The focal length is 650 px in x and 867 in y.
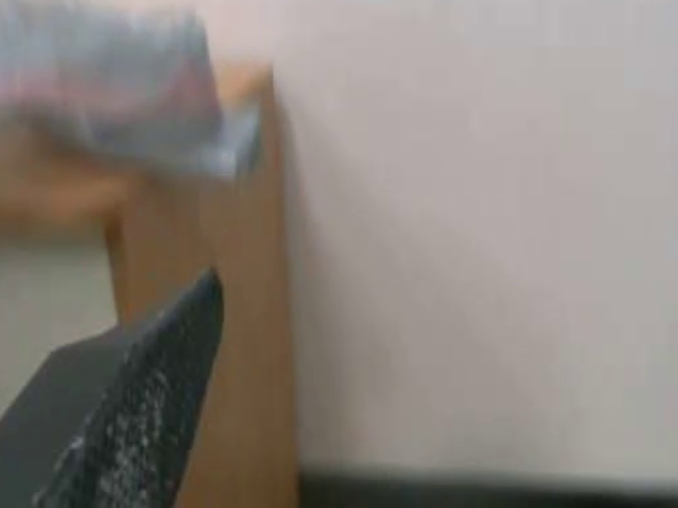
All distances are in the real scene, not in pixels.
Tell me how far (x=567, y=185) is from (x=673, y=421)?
10.94 inches

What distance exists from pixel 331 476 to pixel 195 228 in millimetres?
417

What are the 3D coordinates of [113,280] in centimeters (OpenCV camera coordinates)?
(-13.8, 1.3, 42.7)

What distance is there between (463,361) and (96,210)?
492mm

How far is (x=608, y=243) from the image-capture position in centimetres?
69.9

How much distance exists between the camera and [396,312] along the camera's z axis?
2.536 feet

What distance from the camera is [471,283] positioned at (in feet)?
2.44

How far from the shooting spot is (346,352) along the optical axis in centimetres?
80.2

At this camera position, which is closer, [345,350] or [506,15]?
[506,15]

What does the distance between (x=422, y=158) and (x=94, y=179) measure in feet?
1.23

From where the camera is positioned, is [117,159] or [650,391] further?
[650,391]

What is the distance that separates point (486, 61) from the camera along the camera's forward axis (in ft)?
2.18

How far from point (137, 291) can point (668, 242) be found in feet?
1.84

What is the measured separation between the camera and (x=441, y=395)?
79.7 cm

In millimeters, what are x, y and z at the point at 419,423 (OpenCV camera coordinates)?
(105, 163, 816)

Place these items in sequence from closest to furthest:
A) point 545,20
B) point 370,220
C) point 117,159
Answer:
point 117,159 → point 545,20 → point 370,220

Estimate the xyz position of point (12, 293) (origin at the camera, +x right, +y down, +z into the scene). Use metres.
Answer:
(-0.205, 0.019, 0.443)

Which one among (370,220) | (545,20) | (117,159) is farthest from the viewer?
(370,220)

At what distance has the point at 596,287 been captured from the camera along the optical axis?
717 mm

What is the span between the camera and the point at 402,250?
74.7cm

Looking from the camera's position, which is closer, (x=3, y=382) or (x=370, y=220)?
(x=3, y=382)

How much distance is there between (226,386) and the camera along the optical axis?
588mm

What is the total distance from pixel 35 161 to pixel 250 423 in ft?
0.95
